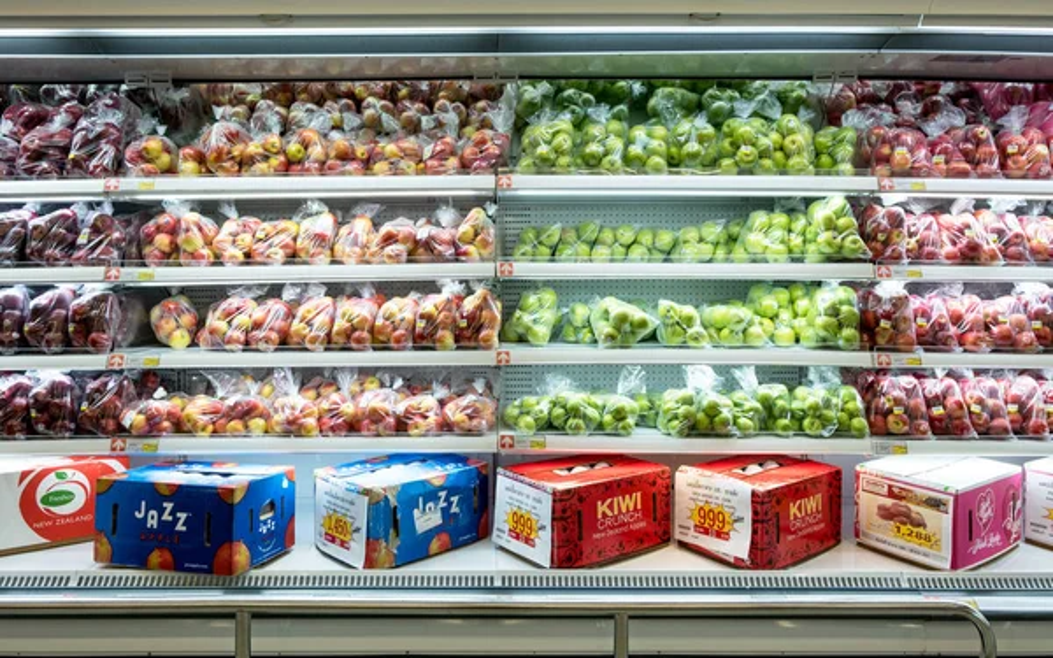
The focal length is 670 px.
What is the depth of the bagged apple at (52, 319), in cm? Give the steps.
Edge pixels: (51, 288), (51, 352)
True size: about 23.1 cm
Size in the image = 352 - 288 = 64 px
Depth = focal length * true size / size in the image = 670 * 23.1 / 64 = 241.8 cm
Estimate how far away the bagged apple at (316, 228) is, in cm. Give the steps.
Edge pixels: (319, 200), (313, 264)
True size: about 23.6 cm
Size in the image = sqrt((319 - 313)^2 + (264 - 200)^2) = 64 px
Depth = focal length * true size / size in the image = 670 * 23.6 / 64 = 247.1 cm
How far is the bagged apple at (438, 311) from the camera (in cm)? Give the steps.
Edge pixels: (446, 282), (438, 349)
True size: about 24.4 cm
Size in the image = sqrt((446 - 438)^2 + (349 - 282)^2) = 67 px
Depth = focal length * true size / size in the image = 670 * 24.4 / 67 = 244.0 cm
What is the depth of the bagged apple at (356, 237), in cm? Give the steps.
Edge pixels: (366, 204), (346, 264)
True size: about 23.1 cm
Size in the image = sqrt((366 - 346)^2 + (264 - 204)^2) = 63 px
Depth = focal length * true size / size in the image = 670 * 23.1 / 63 = 245.7 cm
